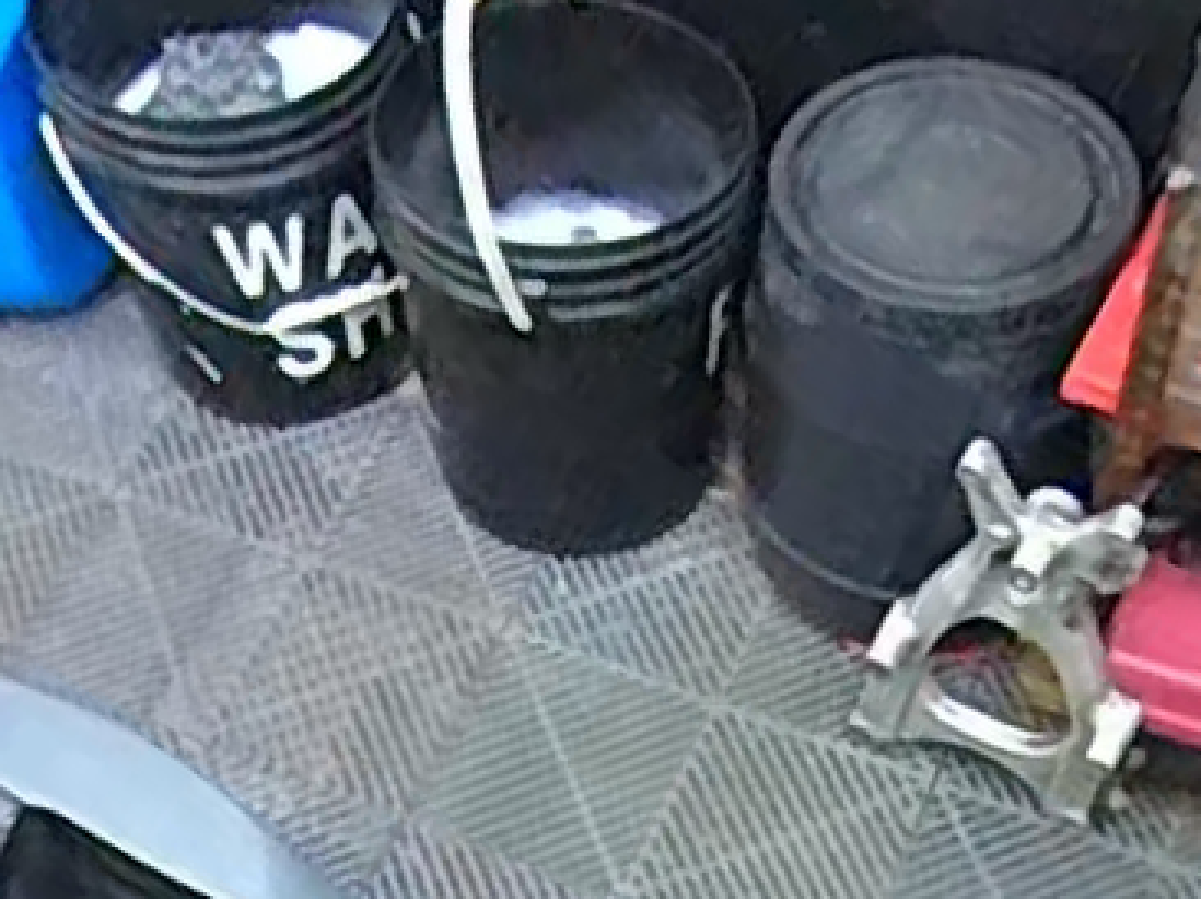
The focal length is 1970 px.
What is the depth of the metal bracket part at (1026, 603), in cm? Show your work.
Edge pixels: (994, 443), (864, 738)
Real size ~ 24.6 cm
Apparent size = sqrt((994 - 864)**2 + (738 - 443)**2) = 322 px
Depth = focal length * real size / apparent size = 1970 * 24.6 / 322 = 150.5 cm
